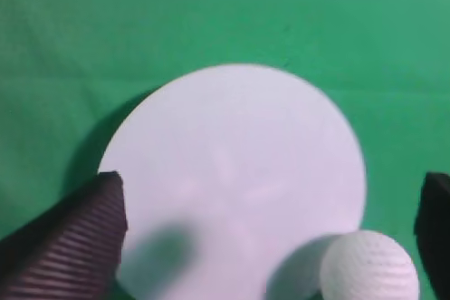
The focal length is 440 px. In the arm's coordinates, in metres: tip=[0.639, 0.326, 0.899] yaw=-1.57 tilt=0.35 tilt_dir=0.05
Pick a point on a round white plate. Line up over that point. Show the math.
Round white plate: at (234, 186)
Spot straight below the gripper: (275, 157)
Error right in the picture ≈ -0.017 m
Error up in the picture ≈ -0.013 m
Picture right, in the arm's axes = (cos(yaw), sin(yaw)) = (cos(-1.57), sin(-1.57)) = (0.001, -1.000)
Picture up, in the arm's axes = (-sin(yaw), cos(yaw)) = (1.000, 0.001)
Move = error right × picture right + error up × picture up = -0.017 × (0.001, -1.000) + (-0.013) × (1.000, 0.001) = (-0.013, 0.017) m
Goal = tip + move = (0.639, 0.326) + (-0.013, 0.017) = (0.626, 0.343) m
Length of the move = √((-0.013)² + 0.017²) = 0.021 m
Lined up already (within 0.02 m)? 0.021 ≥ 0.02, so no
